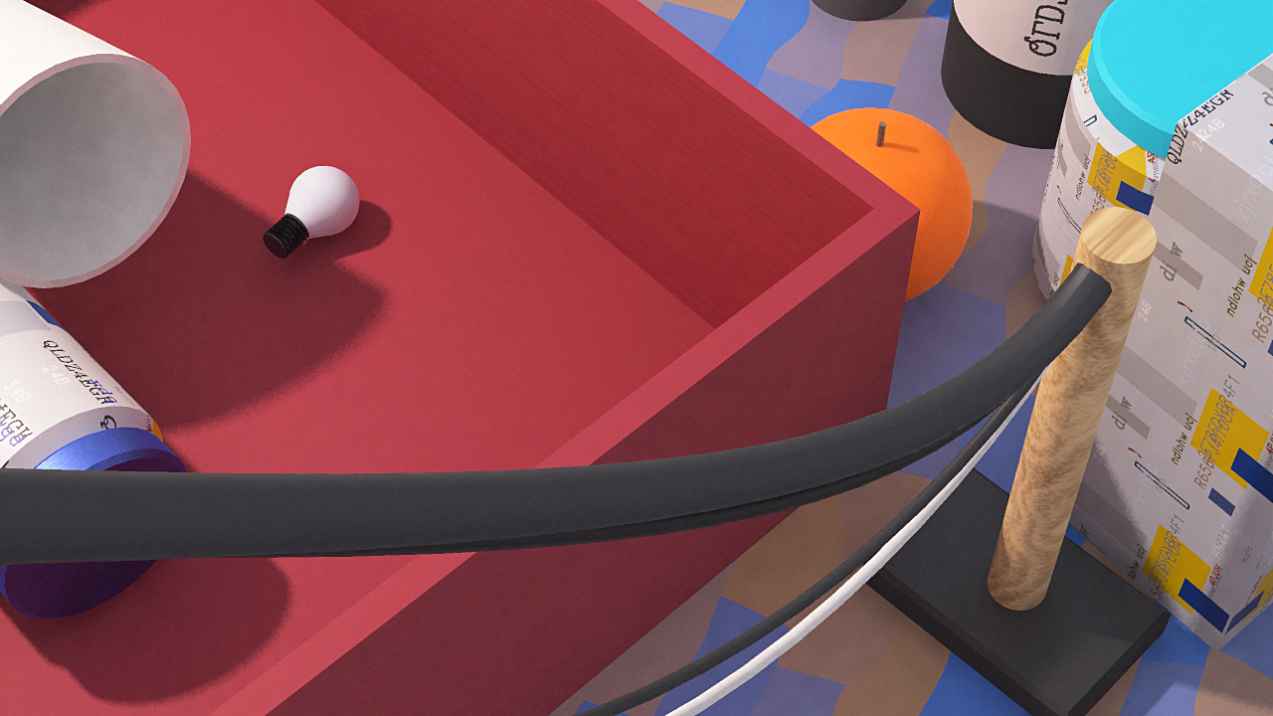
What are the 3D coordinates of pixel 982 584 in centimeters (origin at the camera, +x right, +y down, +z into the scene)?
(11.0, 7.2, 66.5)

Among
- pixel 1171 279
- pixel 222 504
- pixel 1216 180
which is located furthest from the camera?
pixel 1171 279

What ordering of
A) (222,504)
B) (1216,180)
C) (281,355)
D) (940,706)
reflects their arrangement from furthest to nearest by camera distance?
(281,355), (940,706), (1216,180), (222,504)

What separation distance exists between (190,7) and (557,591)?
0.353 m

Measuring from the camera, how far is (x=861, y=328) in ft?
2.116

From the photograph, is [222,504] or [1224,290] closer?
[222,504]

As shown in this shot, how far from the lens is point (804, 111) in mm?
810

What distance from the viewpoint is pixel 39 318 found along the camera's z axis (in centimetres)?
66.8

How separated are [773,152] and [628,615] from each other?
151 millimetres

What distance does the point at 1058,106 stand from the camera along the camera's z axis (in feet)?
2.561

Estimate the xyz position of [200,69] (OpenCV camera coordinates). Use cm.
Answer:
(-17.1, -11.3, 81.9)

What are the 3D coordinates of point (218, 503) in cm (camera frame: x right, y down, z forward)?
(-5.6, 2.0, 28.1)

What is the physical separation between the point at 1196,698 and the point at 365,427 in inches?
11.35

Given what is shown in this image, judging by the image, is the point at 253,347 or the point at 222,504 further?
the point at 253,347

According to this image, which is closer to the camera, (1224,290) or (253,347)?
(1224,290)

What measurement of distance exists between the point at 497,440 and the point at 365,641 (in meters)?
0.185

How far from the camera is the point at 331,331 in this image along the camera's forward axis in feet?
2.430

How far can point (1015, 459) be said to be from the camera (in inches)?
28.05

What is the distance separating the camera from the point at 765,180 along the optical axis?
0.660 meters

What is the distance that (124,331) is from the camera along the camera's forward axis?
0.740 metres

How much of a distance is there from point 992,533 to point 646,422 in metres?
0.157

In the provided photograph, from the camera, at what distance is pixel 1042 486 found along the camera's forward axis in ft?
1.984

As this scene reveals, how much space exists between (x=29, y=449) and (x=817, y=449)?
0.282 metres
